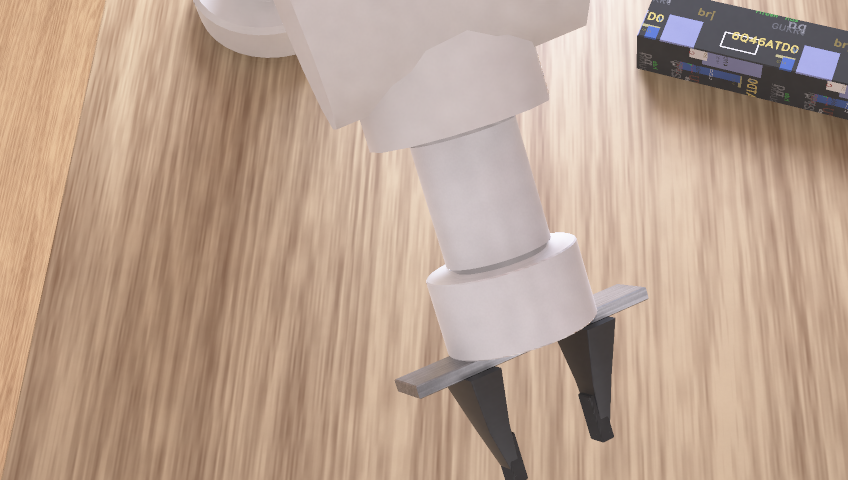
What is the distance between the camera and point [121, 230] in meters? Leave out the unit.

0.950

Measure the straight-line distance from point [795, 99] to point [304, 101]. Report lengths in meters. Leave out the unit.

0.353

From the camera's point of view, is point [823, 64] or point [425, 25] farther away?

point [823, 64]

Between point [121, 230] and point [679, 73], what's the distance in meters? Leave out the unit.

0.414

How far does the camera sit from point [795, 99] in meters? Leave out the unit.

0.920

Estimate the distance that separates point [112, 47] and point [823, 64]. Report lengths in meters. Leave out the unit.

0.534

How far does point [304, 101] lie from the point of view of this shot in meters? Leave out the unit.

0.987

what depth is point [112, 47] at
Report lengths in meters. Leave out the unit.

1.039

